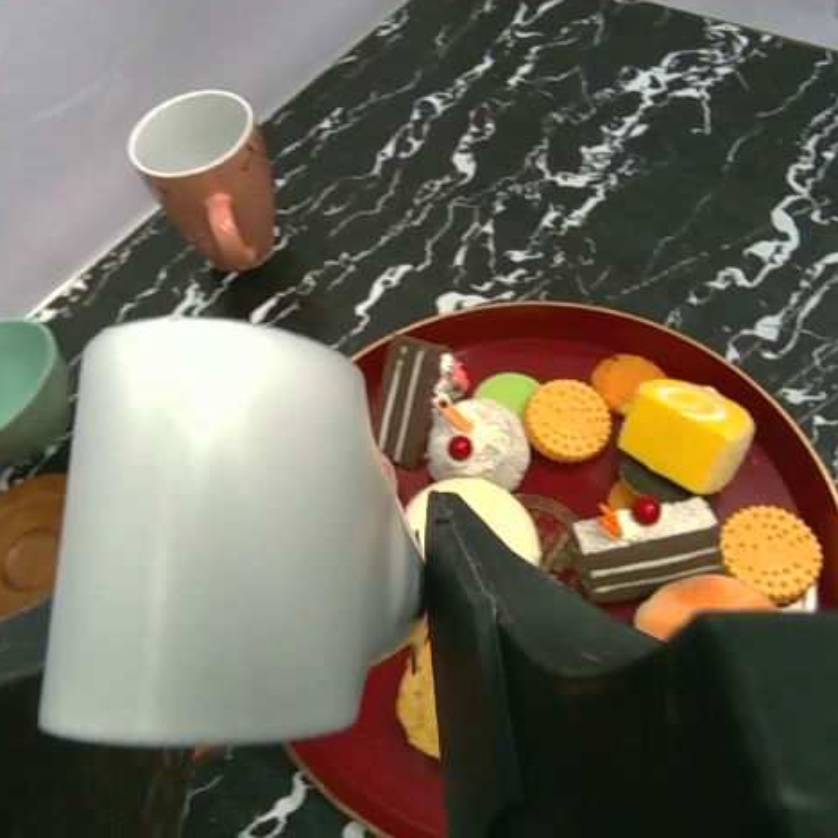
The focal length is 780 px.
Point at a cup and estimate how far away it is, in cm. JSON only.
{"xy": [231, 206], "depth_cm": 49.2}
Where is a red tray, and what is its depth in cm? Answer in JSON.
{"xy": [543, 341], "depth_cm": 47.2}
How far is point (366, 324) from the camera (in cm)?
51.1
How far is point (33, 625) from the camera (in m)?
0.083
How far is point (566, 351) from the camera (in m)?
0.465
